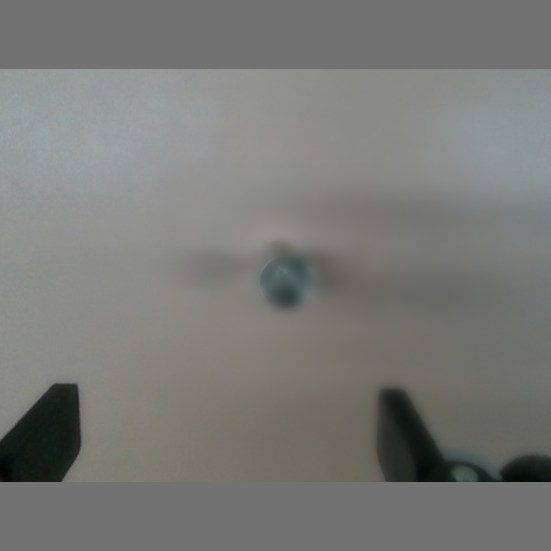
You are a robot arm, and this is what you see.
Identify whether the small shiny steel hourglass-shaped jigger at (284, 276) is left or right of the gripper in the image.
Right, as far as I can tell.
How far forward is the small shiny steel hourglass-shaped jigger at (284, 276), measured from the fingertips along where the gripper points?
0.285 m ahead.
